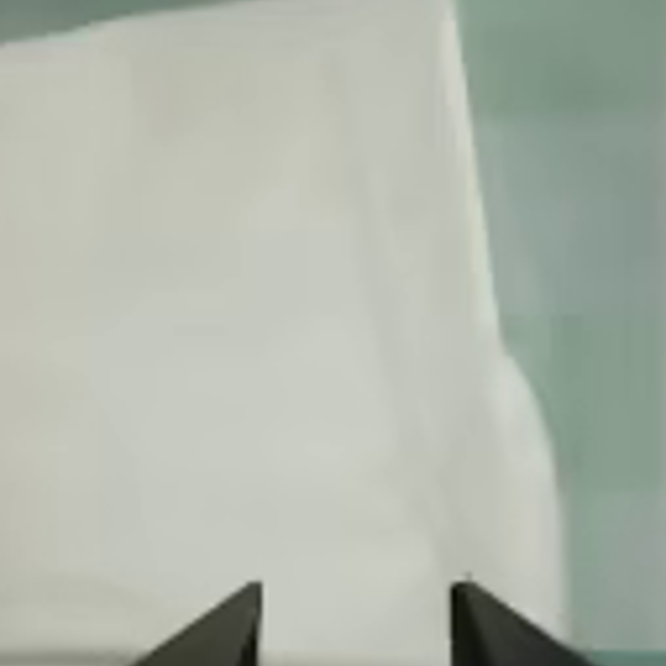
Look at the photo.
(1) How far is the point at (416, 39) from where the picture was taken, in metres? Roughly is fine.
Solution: 0.23 m.
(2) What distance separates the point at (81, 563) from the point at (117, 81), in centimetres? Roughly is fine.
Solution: 11 cm.
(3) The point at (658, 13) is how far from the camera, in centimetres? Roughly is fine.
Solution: 23 cm.
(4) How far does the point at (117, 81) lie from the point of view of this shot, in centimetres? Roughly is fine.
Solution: 24 cm.
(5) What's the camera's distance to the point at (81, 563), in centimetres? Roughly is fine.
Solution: 28 cm.
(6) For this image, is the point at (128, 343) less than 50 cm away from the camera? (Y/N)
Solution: Y.
